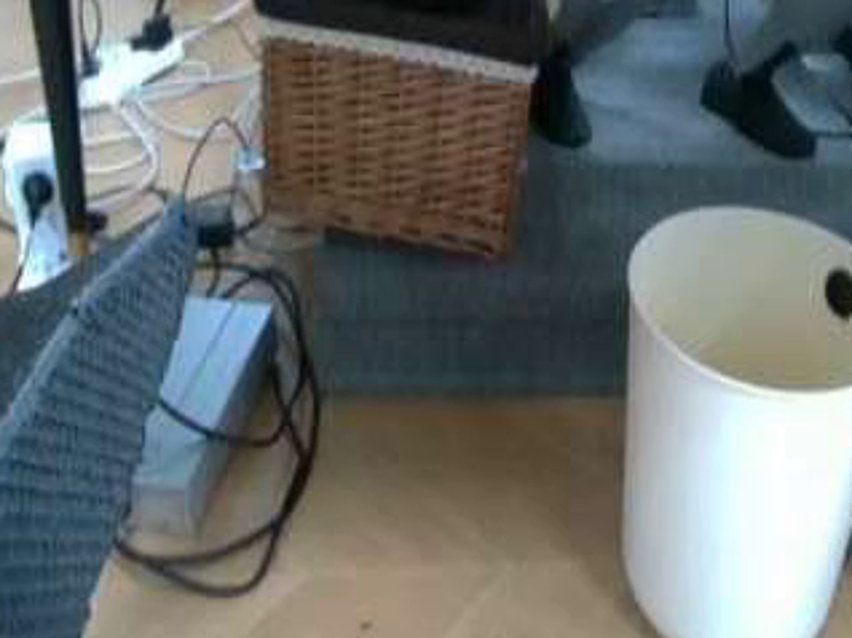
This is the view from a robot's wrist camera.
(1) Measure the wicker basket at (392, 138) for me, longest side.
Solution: roughly 28.9 cm
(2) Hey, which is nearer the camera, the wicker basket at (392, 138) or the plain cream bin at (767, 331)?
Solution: the plain cream bin
